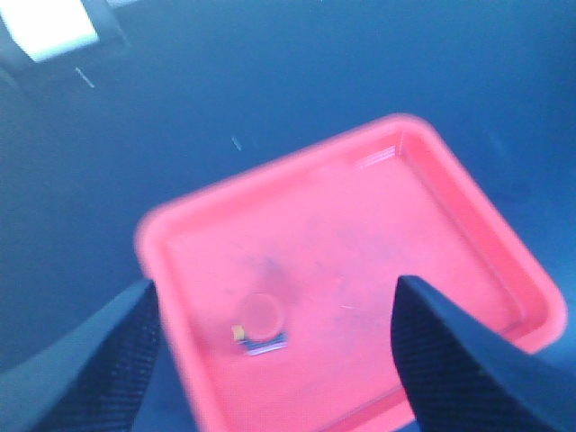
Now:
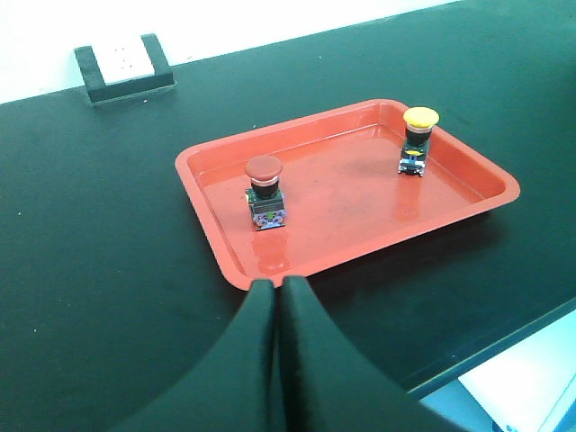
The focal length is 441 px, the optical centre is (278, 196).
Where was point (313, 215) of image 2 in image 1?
[317, 328]
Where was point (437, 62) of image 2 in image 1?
[473, 22]
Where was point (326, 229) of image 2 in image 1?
[333, 355]
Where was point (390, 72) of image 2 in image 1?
[411, 39]
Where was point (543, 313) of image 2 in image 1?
out of view
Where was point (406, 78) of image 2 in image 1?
[432, 54]
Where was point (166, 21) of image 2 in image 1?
out of view
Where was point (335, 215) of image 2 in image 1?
[343, 329]
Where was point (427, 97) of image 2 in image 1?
[458, 97]
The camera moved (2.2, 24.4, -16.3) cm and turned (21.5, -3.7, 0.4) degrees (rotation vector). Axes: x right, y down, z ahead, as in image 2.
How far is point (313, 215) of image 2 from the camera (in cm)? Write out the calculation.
Match in image 1: (317, 328)
Lens distortion: small
Without the rotation = (317, 328) rotated by (-21.5, 3.7, -0.4) degrees = (360, 545)
Shift in y = 545 - 215 = 330 px
Pixels from centre = 545 - 196 = 349 px
Depth = (focal length * move down - pixels from centre * move ahead) / shift = (441 * 24.4 - 349 * (-16.3)) / 330 = (10760.4 - (-5688.7)) / 330 = 16449.1 / 330 = 49.8 cm
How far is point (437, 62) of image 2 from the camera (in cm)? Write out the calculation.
Match in image 1: (473, 22)
Lens distortion: small
Without the rotation = (473, 22) rotated by (-21.5, 3.7, -0.4) degrees = (492, 192)
Shift in y = 192 - 62 = 130 px
Pixels from centre = 192 - 196 = -4 px
Depth = (focal length * move down - pixels from centre * move ahead) / shift = (441 * 24.4 - (-4) * (-16.3)) / 130 = (10760.4 - 65.2) / 130 = 10695.2 / 130 = 82.3 cm
